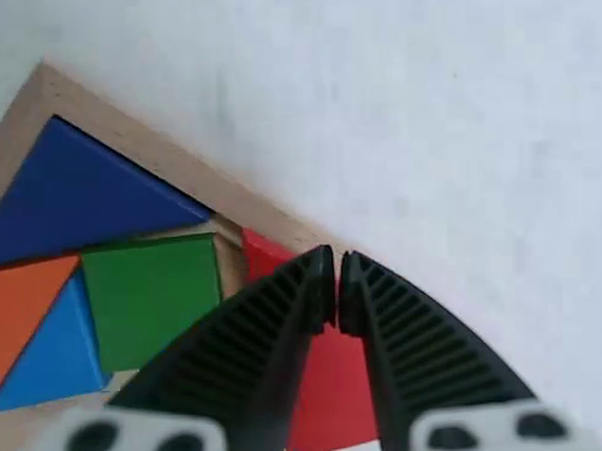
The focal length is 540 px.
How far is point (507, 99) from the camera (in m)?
0.155
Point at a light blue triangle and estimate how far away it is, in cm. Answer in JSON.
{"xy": [54, 361], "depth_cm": 15.9}
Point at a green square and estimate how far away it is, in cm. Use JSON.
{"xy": [154, 292], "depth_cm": 15.3}
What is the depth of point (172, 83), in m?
0.149
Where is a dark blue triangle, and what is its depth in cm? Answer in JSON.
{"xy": [75, 190], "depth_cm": 14.8}
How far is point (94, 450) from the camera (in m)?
0.072
